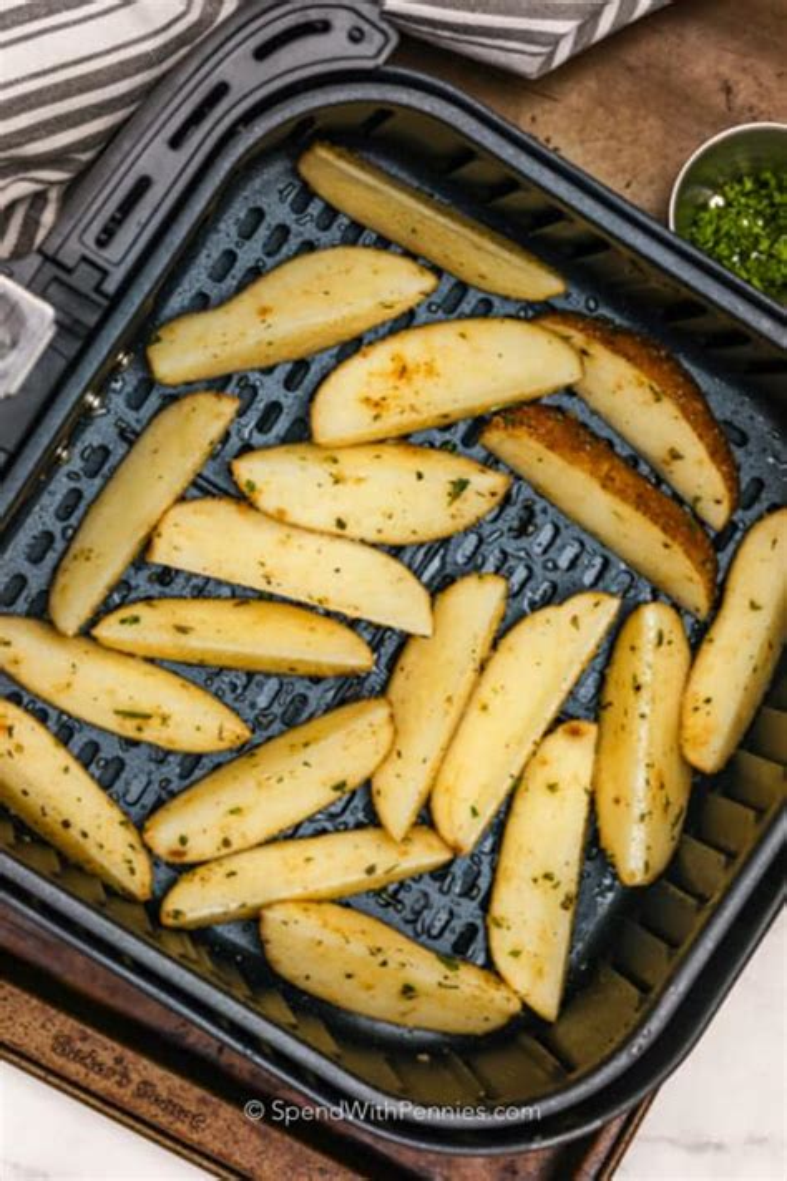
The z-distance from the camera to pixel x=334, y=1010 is 69.1 cm.
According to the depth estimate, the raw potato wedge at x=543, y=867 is 68.5 cm from the camera.
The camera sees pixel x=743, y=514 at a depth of 71.1 cm.
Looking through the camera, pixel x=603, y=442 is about 69.8 cm away.
